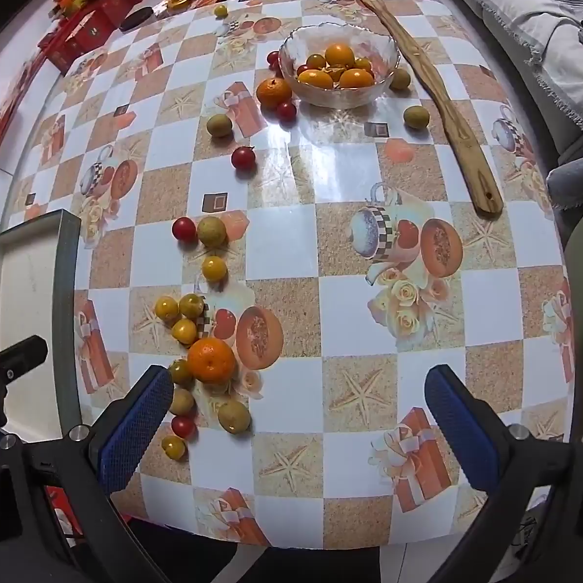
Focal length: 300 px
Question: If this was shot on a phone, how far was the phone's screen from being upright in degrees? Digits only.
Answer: 79

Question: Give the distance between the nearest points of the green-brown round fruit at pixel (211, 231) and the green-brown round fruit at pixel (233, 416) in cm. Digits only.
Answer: 13

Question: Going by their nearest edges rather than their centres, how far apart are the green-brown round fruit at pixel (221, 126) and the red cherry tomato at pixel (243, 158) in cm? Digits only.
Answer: 3

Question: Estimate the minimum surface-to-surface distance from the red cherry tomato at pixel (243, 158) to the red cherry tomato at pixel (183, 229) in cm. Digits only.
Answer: 7

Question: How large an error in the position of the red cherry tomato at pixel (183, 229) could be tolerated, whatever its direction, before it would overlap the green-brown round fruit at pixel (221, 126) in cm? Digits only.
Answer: 10

